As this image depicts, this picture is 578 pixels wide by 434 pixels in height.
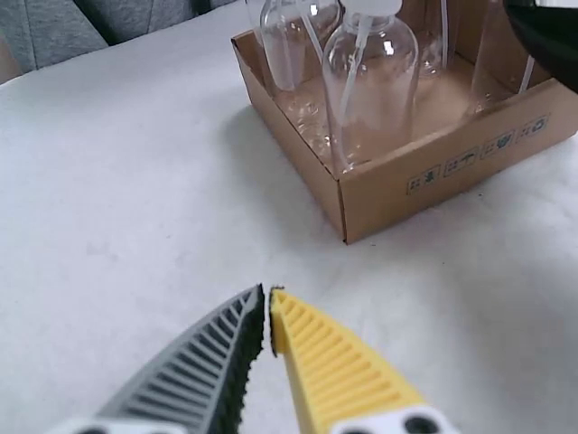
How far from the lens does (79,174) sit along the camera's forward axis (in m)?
0.322

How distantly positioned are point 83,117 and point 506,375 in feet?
1.239

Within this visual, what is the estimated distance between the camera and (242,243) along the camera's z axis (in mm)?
248

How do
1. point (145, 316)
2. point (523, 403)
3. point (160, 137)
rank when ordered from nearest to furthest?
1. point (523, 403)
2. point (145, 316)
3. point (160, 137)

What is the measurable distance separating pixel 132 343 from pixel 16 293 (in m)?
0.103

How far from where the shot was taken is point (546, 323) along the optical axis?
0.186 metres

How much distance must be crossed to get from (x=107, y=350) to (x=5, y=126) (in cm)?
28.7

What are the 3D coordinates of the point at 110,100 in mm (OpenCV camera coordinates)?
(-166, -110, 379)

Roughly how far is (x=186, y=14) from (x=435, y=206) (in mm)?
367

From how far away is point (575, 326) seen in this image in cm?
18.3

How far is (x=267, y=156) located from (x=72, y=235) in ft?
0.483

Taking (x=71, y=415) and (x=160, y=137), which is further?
(x=160, y=137)

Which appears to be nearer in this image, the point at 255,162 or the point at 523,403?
the point at 523,403

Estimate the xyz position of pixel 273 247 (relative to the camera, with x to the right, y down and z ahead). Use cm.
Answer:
(-1.0, 1.6, 24.2)

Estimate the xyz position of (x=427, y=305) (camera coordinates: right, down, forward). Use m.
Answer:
(0.068, 0.042, 0.203)

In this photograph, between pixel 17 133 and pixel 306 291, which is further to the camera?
pixel 17 133

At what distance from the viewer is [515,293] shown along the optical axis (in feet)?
0.643

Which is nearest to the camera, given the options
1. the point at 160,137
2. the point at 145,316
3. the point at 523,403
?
the point at 523,403

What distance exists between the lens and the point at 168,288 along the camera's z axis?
0.242 meters

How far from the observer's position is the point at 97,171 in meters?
0.320

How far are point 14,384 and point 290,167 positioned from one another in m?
0.207

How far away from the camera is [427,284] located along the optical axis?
209mm

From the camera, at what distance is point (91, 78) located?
1.348 ft
